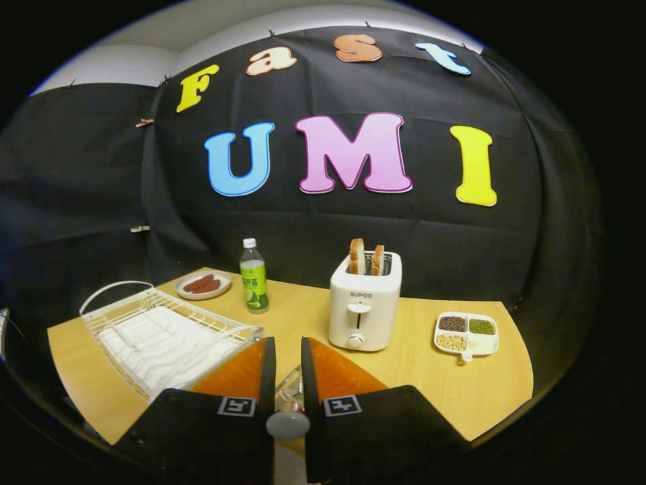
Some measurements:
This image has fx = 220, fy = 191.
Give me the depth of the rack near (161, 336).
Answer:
35.7cm
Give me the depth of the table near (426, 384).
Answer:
26.3cm
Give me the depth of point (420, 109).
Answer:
54.1cm
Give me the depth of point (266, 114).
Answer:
65.1cm
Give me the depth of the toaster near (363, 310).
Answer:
33.2cm
